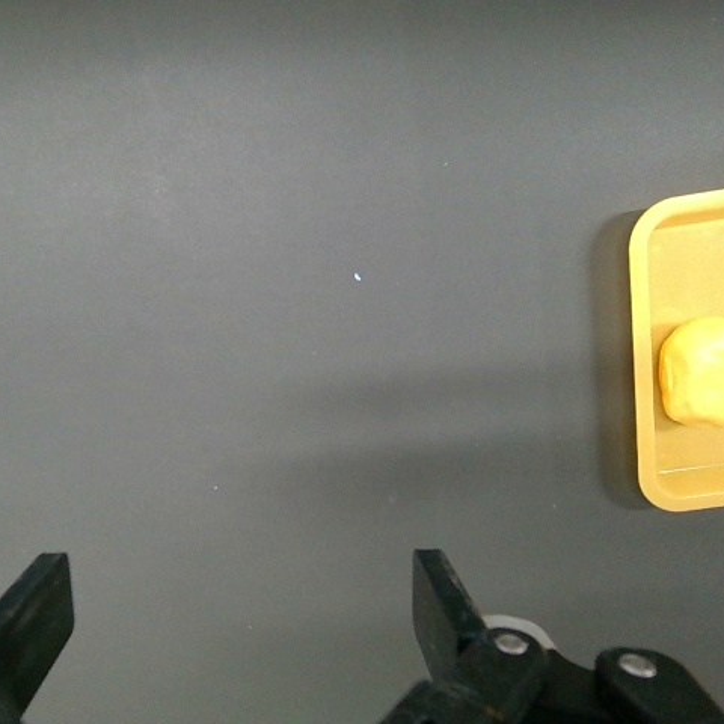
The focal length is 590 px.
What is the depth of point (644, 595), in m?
0.541
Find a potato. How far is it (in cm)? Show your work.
Position in the image: (708, 373)
Opposite edges: (705, 317), (705, 424)
Span in pixels = 424 - 317 = 107 px
Real span ~ 8.5 cm
Depth = focal length * real span / span in pixels = 590 * 8.5 / 107 = 46.9 cm
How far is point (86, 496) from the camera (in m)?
0.536
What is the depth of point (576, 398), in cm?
50.8
